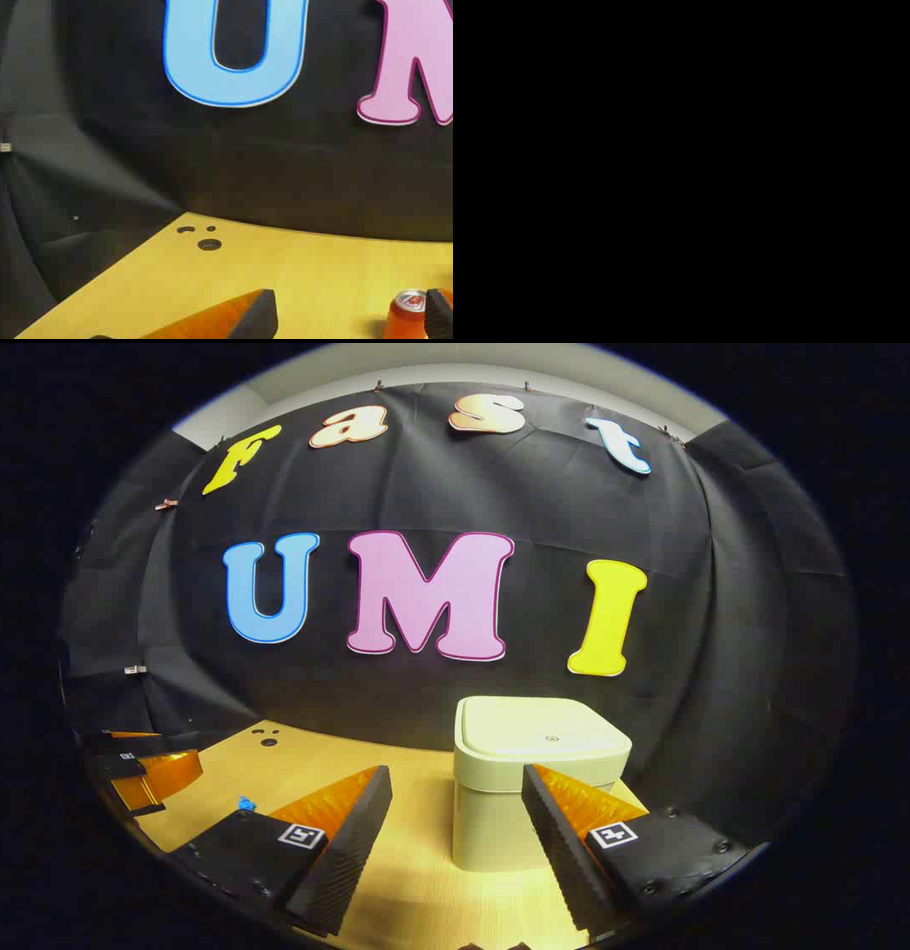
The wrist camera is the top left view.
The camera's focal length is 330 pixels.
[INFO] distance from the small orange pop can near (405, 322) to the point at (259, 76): 0.51 meters.
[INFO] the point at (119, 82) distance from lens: 0.70 meters.
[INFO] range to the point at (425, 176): 0.54 meters.
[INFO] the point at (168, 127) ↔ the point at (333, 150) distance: 0.36 meters.
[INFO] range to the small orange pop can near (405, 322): 0.31 meters.
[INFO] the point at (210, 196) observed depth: 0.74 meters.
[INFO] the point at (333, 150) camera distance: 0.58 meters.
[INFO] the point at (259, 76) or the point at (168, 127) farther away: The point at (168, 127).
